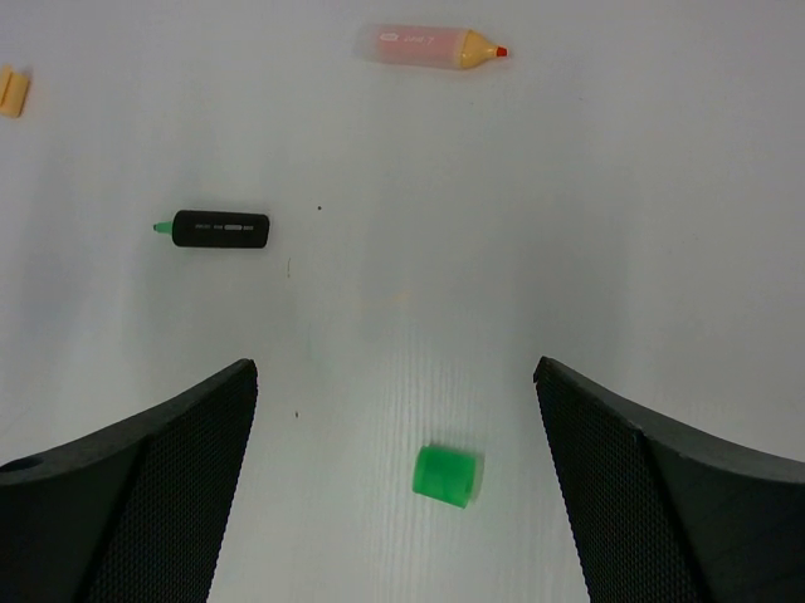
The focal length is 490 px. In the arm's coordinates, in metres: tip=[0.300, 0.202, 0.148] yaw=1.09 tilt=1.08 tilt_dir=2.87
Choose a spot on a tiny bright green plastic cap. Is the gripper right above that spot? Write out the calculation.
Tiny bright green plastic cap: at (445, 471)
Spot straight below the gripper: (486, 380)
Offset right in the picture ≈ -0.022 m
Offset up in the picture ≈ -0.049 m
Picture right, in the arm's axes = (cos(yaw), sin(yaw)) = (cos(1.09), sin(1.09)) = (0.462, 0.887)
Picture up, in the arm's axes = (-sin(yaw), cos(yaw)) = (-0.887, 0.462)
Move = offset right · picture right + offset up · picture up = -0.022 · (0.462, 0.887) + (-0.049) · (-0.887, 0.462) = (0.033, -0.042) m
Goal = tip + move = (0.300, 0.202) + (0.033, -0.042) = (0.333, 0.160) m
Length of the move = √(0.033² + (-0.042)²) = 0.053 m
Lined up (within 0.02 m)? 0.053 ≥ 0.02, so no
